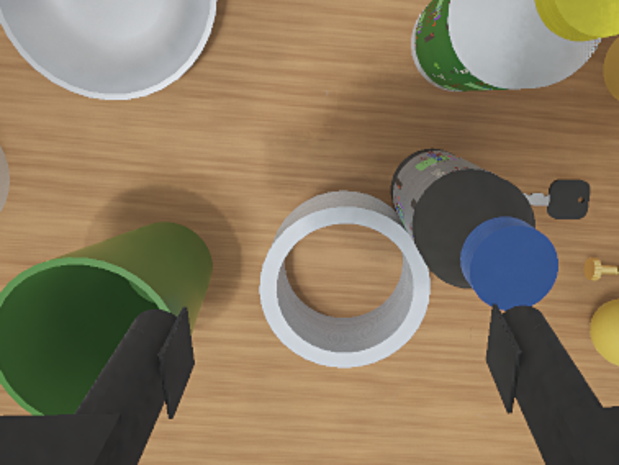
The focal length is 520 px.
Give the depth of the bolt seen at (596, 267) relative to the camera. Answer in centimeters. It's 31.2 centimeters away.
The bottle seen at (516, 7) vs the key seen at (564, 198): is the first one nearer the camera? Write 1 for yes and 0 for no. 1
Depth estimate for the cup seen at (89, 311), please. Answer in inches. About 11.7 inches from the camera.
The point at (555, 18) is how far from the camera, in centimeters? 13.7 centimeters from the camera.
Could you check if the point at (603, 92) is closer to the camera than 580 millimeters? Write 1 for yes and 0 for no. 1
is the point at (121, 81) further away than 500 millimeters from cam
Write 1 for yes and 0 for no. 0
